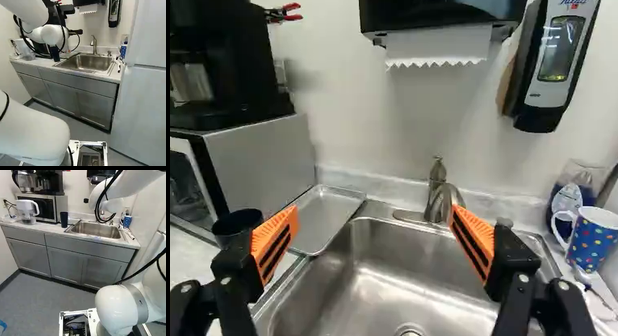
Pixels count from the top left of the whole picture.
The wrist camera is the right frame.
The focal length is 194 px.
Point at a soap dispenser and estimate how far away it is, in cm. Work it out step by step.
Position in the image: (558, 54)
Endpoints: (519, 43), (582, 65)
Span in pixels = √((582 − 519)² + (65 − 43)²) = 67 px
Real span ≈ 14.2 cm
Distance = focal length × real span ÷ span in pixels = 194 × 14.2 ÷ 67 = 41.1 cm
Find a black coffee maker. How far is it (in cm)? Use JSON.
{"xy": [213, 54], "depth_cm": 48.0}
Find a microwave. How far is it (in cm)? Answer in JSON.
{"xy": [259, 167], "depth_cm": 55.5}
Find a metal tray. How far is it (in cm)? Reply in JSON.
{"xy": [324, 220], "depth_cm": 65.4}
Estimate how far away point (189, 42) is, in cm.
45.2
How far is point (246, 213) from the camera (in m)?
0.43
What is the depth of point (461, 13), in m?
0.33
